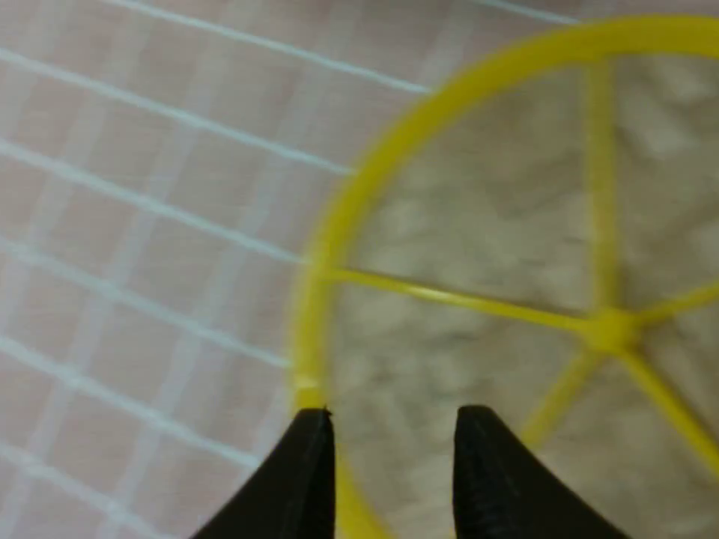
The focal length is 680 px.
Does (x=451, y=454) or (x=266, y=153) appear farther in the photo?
(x=266, y=153)

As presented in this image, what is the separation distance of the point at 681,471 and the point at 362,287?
0.12 m

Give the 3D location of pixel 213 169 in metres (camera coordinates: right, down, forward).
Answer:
(-0.063, -0.043, 0.295)

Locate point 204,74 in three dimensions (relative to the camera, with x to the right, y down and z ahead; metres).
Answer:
(-0.068, -0.086, 0.302)

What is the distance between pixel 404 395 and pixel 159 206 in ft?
0.46

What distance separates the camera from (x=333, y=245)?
0.855ft

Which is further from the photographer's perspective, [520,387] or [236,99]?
[236,99]

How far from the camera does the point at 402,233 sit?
24.9 cm

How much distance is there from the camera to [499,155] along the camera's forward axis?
24.2 centimetres

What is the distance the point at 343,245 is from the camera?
25.9 centimetres

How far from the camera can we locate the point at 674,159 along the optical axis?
22.4 cm

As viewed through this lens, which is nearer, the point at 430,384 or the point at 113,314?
the point at 430,384

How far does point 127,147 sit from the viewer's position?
0.31m

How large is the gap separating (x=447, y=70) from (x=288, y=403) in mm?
147

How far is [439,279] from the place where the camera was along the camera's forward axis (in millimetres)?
240

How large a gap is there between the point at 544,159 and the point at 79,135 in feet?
0.69

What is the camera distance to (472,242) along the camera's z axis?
0.24m

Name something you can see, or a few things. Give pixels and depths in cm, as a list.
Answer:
- lid [496,188]: 24.0 cm
